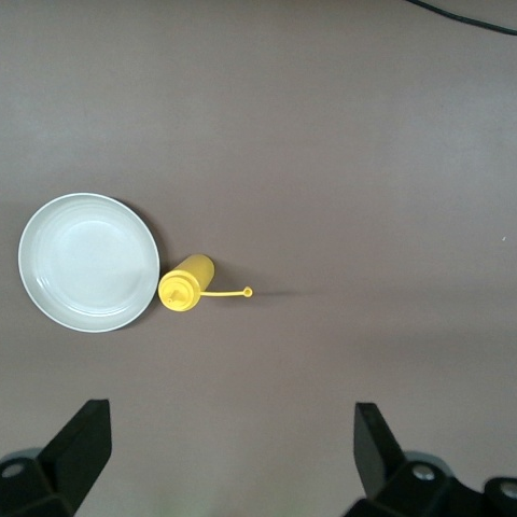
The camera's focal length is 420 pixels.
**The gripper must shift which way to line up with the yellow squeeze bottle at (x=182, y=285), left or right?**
Left

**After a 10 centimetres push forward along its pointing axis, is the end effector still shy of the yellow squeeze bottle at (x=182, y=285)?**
Yes

